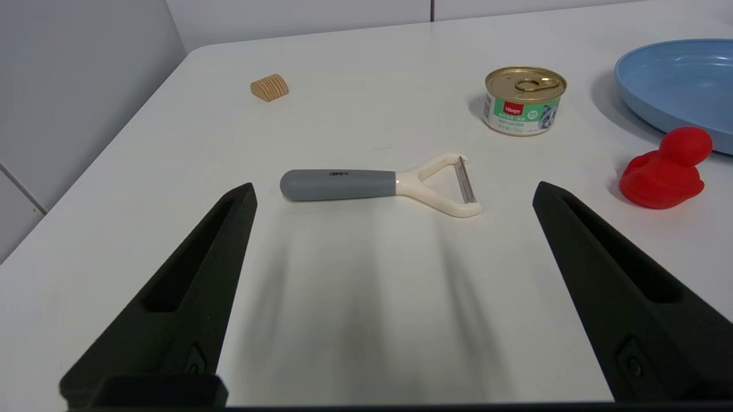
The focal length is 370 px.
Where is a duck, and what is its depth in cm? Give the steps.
Position in the image: (665, 172)
Endpoints: (655, 150), (690, 198)
Apparent span = √((690 - 655)² + (198 - 150)²) = 59 px
True span ≈ 3.6 cm
Depth = focal length · true span / apparent span = 370 · 3.6 / 59 = 22.6 cm
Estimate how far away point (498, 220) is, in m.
0.248
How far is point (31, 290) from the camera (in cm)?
23.6
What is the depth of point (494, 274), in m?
0.216
